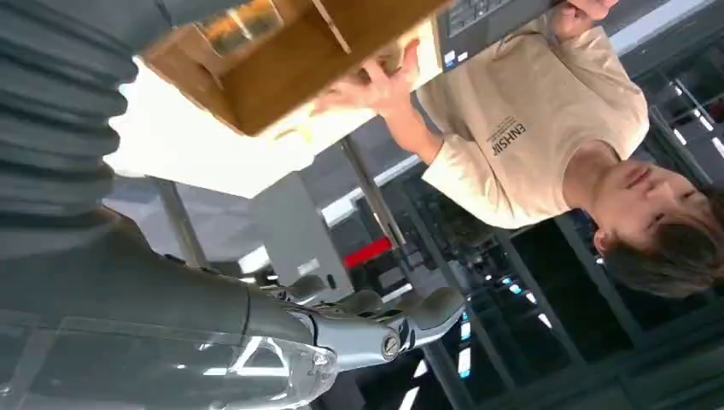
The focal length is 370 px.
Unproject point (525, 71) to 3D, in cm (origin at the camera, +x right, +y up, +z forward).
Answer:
(36.8, 30.8, 83.0)

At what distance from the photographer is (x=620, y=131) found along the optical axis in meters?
0.77

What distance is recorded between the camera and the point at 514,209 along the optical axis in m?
0.83

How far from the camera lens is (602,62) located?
78.7 centimetres

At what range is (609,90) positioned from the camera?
78.6 cm

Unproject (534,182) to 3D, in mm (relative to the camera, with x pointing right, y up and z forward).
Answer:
(375, 55, 804)

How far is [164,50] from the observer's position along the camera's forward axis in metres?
0.23

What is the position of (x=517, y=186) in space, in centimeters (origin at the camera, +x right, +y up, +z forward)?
(34.4, 4.7, 81.6)

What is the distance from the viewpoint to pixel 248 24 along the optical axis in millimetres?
262

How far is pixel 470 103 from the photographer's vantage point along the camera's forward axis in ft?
2.81

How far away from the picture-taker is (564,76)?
0.81 meters

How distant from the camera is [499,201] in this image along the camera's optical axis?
82.7cm
